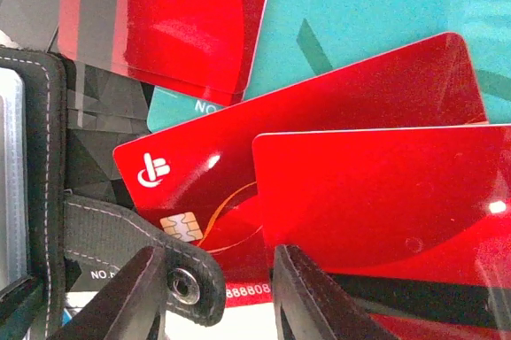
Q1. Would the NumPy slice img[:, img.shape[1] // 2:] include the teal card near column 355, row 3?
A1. yes

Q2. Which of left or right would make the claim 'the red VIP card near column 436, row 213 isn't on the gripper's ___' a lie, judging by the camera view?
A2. right

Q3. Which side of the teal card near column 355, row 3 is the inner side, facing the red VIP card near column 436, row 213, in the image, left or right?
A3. right

